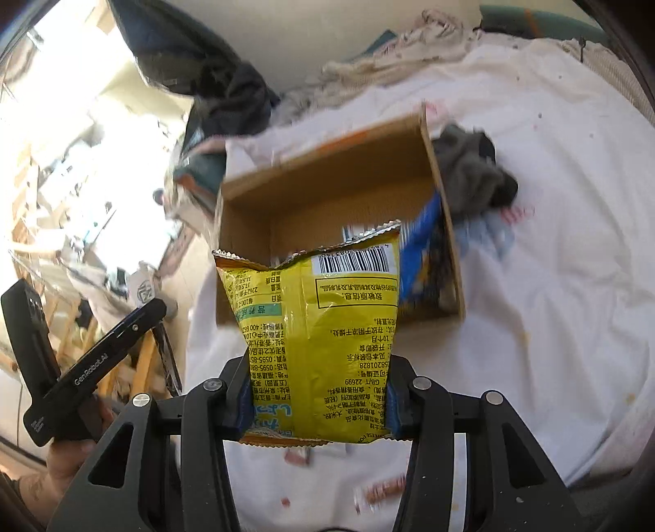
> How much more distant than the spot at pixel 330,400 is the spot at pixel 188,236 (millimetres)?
2276 millimetres
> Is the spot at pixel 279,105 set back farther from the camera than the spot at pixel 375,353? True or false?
true
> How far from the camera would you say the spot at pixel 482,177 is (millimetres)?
244 millimetres
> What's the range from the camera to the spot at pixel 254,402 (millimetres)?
83 millimetres
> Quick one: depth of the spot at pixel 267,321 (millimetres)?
85 millimetres
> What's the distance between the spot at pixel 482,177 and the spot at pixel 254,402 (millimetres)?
321 millimetres
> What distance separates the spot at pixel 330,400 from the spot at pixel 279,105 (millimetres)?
1259 millimetres
